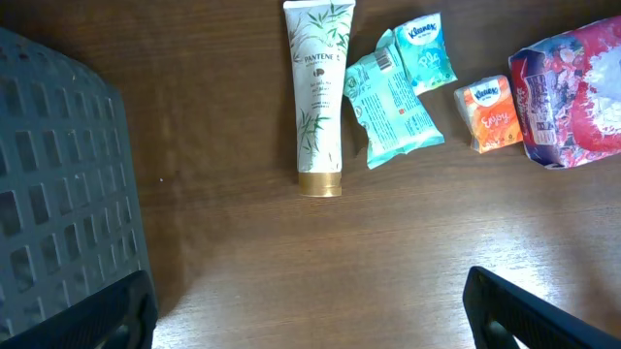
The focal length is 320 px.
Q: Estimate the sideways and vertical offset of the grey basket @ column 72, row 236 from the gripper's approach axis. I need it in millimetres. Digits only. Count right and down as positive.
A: [-185, 77]
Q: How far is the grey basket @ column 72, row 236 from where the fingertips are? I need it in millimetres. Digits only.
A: 236
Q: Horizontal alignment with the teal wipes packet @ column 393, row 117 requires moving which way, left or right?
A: right
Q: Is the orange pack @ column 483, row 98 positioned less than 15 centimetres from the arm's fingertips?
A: No.
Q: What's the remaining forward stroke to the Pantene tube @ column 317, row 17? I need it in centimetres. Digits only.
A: 29.8
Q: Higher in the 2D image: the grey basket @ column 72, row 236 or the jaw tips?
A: The grey basket @ column 72, row 236.
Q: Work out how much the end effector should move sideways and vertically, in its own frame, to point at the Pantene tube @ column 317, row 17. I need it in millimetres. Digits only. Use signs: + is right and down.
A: [7, -75]
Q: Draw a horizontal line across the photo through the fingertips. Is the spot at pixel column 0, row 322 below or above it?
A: Below.
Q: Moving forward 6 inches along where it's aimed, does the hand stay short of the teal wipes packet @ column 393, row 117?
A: Yes.
